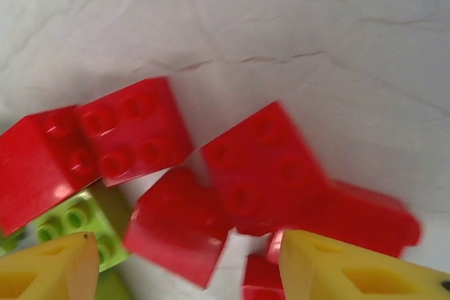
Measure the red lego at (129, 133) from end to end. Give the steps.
True size ≈ 3.4 cm
Edge pixels: (94, 147), (180, 114)
Size in pixels = √((180 - 94)² + (147 - 114)²) = 92 px
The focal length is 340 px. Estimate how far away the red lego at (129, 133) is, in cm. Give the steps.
Distance from the camera = focal length · true size / size in pixels = 340 · 3.4 / 92 = 12.6 cm
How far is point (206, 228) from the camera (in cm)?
10.8
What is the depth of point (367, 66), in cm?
11.4
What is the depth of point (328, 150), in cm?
12.2
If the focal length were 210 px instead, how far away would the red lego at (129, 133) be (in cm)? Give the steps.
Distance from the camera = focal length · true size / size in pixels = 210 · 3.4 / 92 = 7.8 cm
